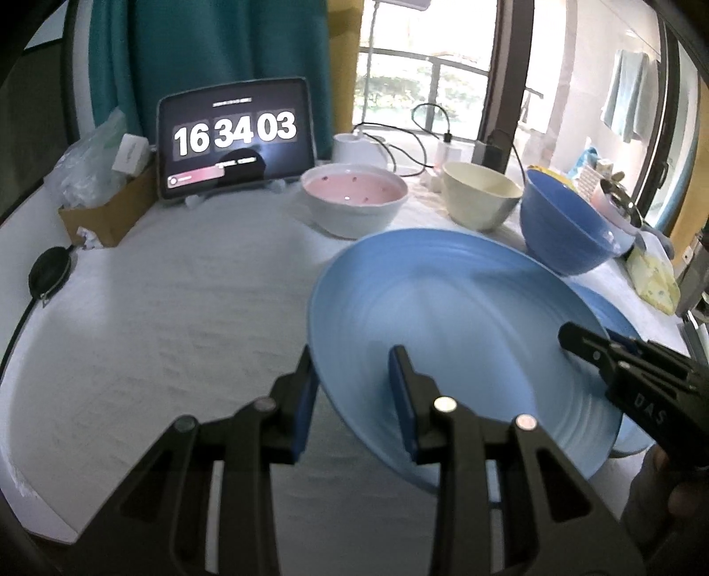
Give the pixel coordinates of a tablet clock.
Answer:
[235, 137]
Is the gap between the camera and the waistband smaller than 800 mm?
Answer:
No waistband in view
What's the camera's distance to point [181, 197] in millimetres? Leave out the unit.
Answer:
327
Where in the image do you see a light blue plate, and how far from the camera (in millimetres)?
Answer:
[461, 328], 159 mm
